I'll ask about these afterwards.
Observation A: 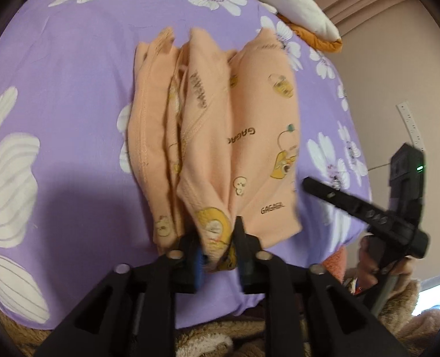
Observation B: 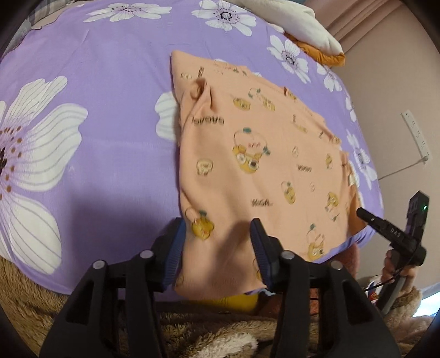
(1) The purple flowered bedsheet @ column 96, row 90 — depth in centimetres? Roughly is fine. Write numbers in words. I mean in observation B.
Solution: twelve centimetres
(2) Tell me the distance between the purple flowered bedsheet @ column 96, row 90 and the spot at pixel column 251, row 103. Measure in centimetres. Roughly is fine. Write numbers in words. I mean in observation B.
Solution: eighteen centimetres
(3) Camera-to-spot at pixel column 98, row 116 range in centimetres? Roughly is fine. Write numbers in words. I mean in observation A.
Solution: eleven centimetres
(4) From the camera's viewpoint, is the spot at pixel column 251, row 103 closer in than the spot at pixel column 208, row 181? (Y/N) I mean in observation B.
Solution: N
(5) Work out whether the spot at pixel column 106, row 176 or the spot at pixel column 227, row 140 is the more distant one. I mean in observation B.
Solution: the spot at pixel column 227, row 140
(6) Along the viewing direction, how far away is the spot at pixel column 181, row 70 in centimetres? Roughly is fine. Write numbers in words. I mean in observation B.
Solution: seventeen centimetres
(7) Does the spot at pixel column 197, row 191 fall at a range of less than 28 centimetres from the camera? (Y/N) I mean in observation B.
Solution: Y
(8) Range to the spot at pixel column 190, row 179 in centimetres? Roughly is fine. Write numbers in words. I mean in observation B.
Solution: thirteen centimetres
